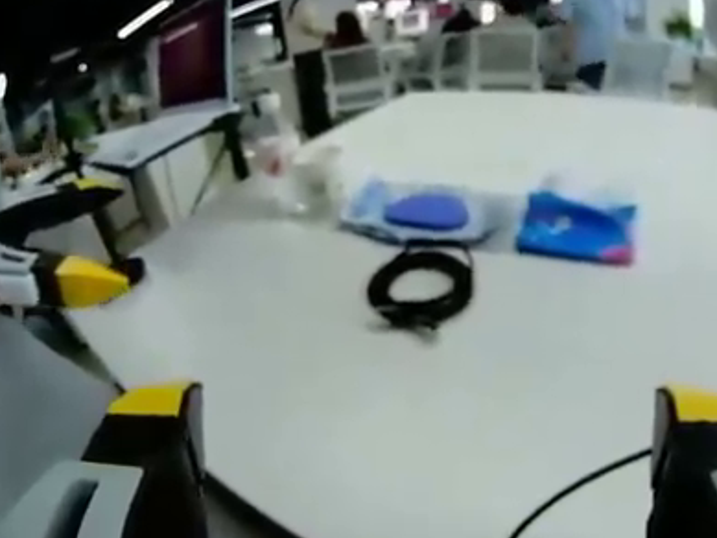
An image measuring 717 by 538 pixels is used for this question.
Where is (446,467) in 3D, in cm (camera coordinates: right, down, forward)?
(5.2, 13.1, 22.8)

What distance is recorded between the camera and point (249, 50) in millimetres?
4661

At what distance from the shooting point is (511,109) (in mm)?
866

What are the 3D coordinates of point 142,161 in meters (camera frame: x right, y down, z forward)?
(-0.365, -0.163, 0.562)

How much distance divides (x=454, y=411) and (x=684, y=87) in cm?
525.4

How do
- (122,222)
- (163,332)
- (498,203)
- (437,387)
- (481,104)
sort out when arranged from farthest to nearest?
1. (122,222)
2. (481,104)
3. (498,203)
4. (163,332)
5. (437,387)

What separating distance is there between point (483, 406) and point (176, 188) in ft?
6.79

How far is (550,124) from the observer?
72.2 cm

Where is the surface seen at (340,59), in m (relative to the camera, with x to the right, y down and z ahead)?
(-0.177, -1.508, 2.566)

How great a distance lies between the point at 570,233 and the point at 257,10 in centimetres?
599.9

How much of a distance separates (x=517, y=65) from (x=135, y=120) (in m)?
5.57

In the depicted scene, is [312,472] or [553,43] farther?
[553,43]

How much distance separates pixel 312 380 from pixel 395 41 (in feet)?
12.15

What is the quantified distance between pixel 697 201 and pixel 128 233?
293.8cm

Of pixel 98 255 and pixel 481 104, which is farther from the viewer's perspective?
pixel 98 255

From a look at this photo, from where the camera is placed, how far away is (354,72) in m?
2.62

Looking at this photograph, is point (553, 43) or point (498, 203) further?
point (553, 43)

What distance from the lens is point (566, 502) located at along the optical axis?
181mm

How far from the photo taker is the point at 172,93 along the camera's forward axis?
0.80 meters

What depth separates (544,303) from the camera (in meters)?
0.33

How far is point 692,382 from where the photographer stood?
0.21m

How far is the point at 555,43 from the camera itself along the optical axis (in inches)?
67.58

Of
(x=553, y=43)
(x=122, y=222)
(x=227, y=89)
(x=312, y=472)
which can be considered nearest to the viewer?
(x=312, y=472)
